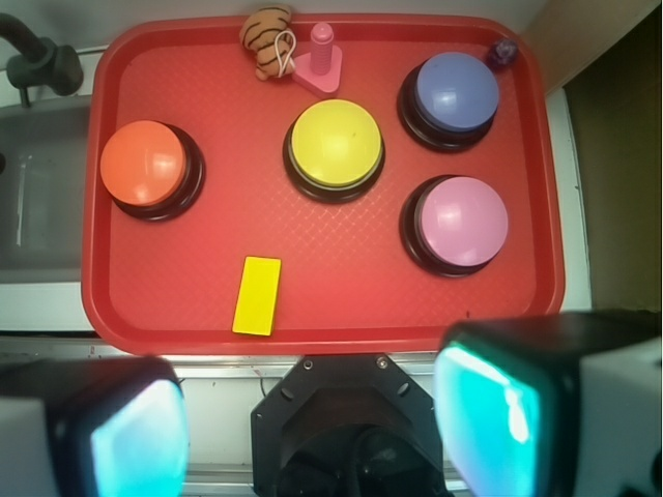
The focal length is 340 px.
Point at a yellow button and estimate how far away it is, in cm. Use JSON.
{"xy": [337, 142], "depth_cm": 27.2}
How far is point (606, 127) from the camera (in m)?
0.274
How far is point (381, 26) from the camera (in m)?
0.303
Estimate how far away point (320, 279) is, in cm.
29.2
